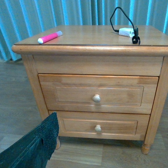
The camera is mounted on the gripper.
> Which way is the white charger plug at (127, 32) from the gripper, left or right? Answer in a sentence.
To line up with the white charger plug at (127, 32), the gripper must shift right.
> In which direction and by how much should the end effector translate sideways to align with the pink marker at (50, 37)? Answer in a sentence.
Measured left/right from the fingertips, the pink marker at (50, 37) sits 16.5 cm left.
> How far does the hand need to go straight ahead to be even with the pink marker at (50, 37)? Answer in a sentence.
The approach depth from the fingertips to the pink marker at (50, 37) is about 36.5 cm.
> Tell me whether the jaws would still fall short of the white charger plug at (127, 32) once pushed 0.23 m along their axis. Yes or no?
yes
